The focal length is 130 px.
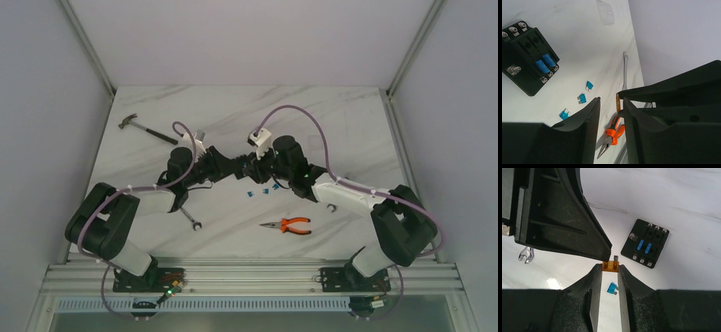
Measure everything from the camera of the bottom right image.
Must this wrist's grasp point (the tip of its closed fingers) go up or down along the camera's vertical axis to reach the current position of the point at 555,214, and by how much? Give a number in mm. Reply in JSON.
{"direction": "up", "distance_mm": 52}

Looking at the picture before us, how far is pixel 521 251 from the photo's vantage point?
30.2cm

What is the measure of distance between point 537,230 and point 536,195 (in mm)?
32

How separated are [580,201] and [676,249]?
199 millimetres

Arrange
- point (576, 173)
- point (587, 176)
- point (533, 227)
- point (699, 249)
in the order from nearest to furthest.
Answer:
1. point (533, 227)
2. point (576, 173)
3. point (699, 249)
4. point (587, 176)

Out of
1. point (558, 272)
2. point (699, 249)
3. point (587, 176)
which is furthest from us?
point (587, 176)

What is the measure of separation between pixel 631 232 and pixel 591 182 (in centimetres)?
16.2

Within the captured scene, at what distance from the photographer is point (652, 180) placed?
29.6 cm

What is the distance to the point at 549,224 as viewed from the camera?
4.62 inches

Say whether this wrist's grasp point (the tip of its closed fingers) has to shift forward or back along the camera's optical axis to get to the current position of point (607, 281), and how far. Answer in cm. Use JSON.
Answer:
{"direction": "forward", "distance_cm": 10.9}

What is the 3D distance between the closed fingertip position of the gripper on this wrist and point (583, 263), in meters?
0.135

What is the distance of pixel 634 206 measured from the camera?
11.29 inches

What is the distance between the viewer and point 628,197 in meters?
0.294

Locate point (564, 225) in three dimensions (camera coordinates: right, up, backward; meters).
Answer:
(-0.045, 0.023, -0.124)

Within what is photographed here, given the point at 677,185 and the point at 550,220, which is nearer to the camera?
the point at 550,220

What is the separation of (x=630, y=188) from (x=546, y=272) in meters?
0.258

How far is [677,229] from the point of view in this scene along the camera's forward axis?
0.860ft

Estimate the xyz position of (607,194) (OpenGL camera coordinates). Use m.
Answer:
(-0.010, 0.128, -0.303)

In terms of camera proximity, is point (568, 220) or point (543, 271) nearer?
point (568, 220)

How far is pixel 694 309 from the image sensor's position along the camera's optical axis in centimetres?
3.1

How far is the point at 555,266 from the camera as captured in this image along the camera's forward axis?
0.919ft

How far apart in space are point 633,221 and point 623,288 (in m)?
0.218

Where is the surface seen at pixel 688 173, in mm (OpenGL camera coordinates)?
(163, 167, -287)

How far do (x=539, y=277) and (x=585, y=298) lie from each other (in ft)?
0.890

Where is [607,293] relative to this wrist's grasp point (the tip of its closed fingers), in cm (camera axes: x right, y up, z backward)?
(-0.4, -6.2, -10.3)

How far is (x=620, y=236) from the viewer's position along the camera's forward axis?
275 mm

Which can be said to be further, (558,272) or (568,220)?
(558,272)
